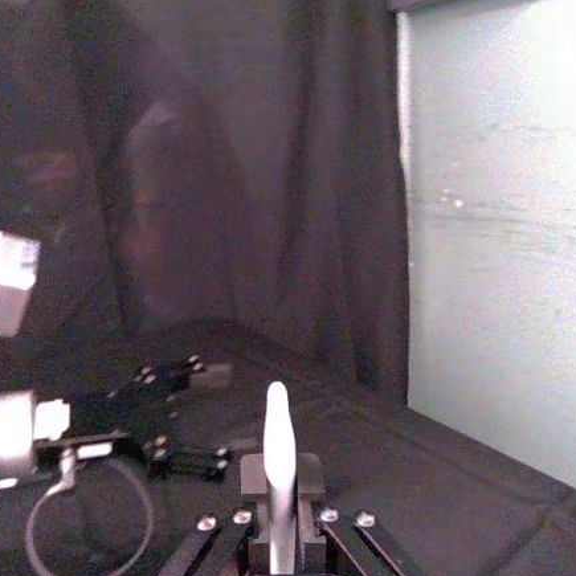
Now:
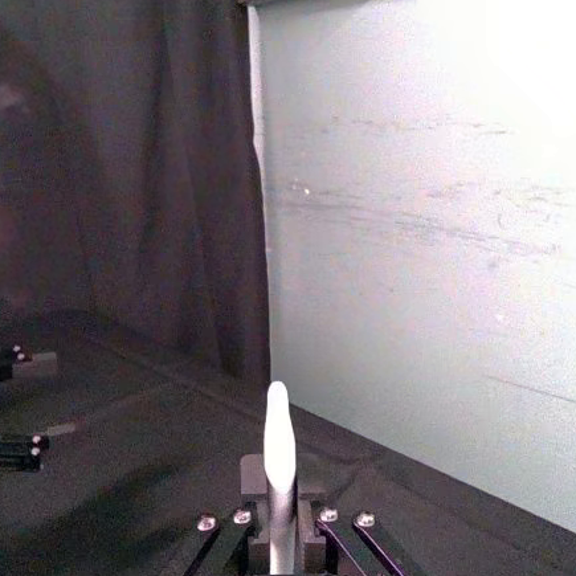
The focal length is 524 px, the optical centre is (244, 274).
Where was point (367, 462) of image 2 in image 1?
[556, 504]
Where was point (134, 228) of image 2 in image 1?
[275, 239]
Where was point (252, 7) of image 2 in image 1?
[404, 13]
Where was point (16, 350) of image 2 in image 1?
[192, 360]
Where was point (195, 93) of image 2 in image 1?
[341, 103]
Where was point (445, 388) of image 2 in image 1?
out of view
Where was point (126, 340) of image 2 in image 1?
[272, 352]
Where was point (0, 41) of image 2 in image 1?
[161, 60]
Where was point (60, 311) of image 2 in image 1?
[203, 320]
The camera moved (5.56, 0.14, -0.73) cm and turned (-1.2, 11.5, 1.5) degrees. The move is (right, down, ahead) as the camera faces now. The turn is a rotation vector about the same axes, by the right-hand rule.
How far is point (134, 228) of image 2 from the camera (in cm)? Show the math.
In image 1: (275, 239)
Lens distortion: small
Without the rotation = (275, 239) rotated by (1.2, -11.5, -1.5) degrees = (168, 228)
Disparity in x = 168 - 134 = 34 px
Pixels from centre = 168 - 244 = -76 px
Depth = (focal length * move right - pixels from centre * move ahead) / disparity = (524 * 5.56 - (-76) * (-0.73)) / 34 = (2913.44 - 55.48) / 34 = 2857.96 / 34 = 84.1 cm
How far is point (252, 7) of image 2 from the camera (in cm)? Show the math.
In image 1: (404, 13)
Lens distortion: small
Without the rotation = (404, 13) rotated by (1.2, -11.5, -1.5) degrees = (289, 7)
Disparity in x = 289 - 252 = 37 px
Pixels from centre = 289 - 244 = 45 px
Depth = (focal length * move right - pixels from centre * move ahead) / disparity = (524 * 5.56 - 45 * (-0.73)) / 37 = (2913.44 - (-32.85)) / 37 = 2946.29 / 37 = 79.6 cm
